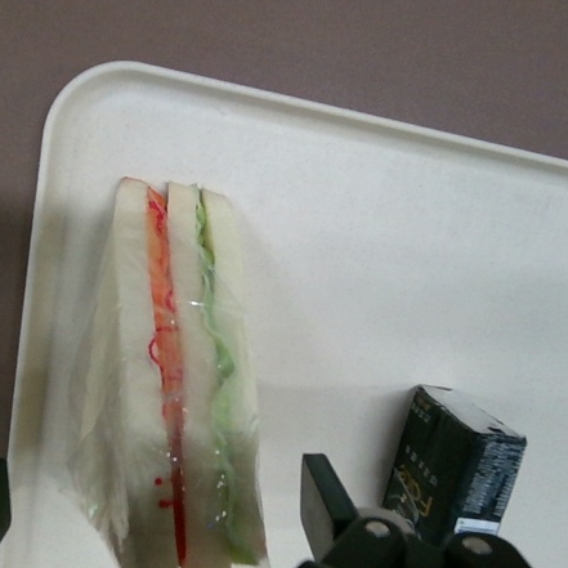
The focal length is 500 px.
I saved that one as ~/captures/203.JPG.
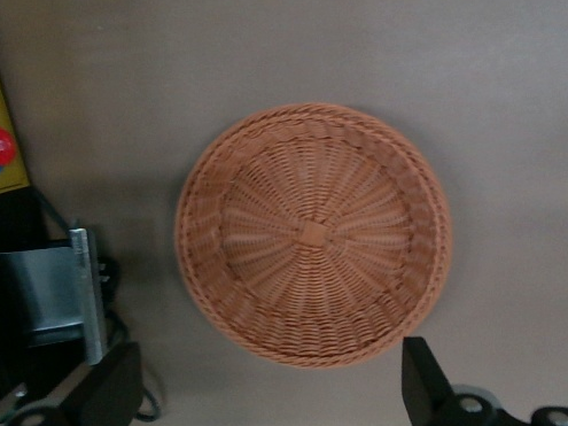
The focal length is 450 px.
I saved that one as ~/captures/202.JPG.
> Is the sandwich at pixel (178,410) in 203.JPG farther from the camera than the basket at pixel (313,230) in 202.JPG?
No.
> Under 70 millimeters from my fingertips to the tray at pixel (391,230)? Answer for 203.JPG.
No.
